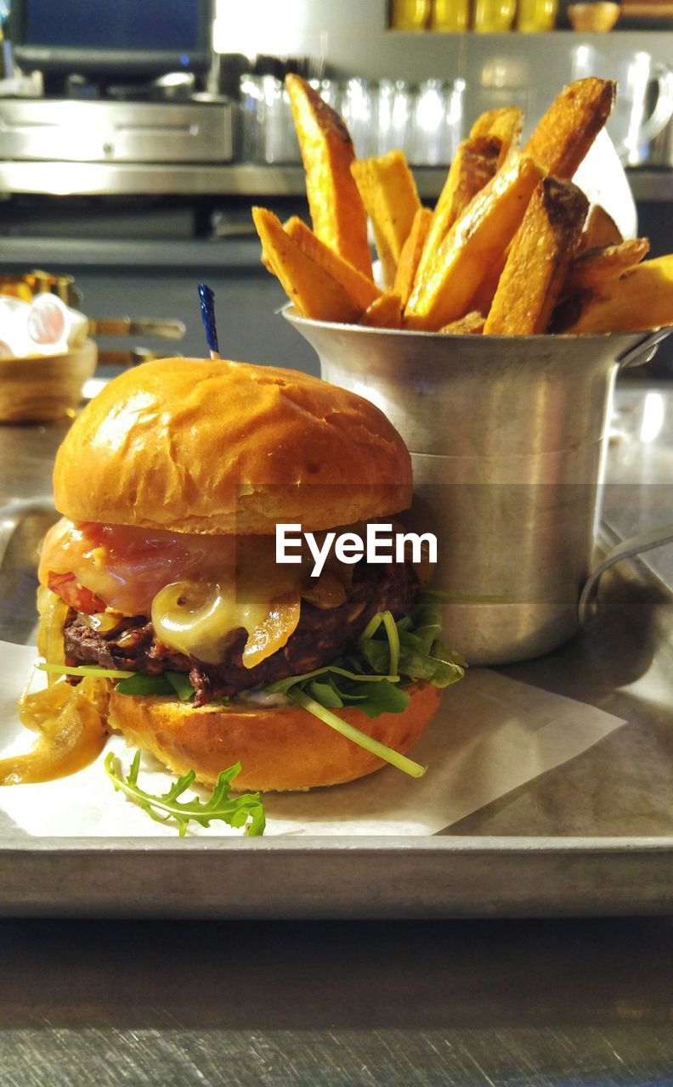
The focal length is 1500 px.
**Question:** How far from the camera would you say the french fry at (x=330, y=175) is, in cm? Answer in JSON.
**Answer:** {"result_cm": 48.6}

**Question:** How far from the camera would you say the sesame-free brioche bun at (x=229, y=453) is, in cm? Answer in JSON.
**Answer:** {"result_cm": 40.2}

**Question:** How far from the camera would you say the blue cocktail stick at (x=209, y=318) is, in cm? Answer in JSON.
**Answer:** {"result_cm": 46.0}

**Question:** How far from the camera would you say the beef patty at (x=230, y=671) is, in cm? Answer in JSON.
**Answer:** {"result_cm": 41.7}

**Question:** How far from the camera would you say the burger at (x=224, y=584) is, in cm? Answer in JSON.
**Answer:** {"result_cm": 42.0}

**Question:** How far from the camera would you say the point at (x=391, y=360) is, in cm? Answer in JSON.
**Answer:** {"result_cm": 45.0}

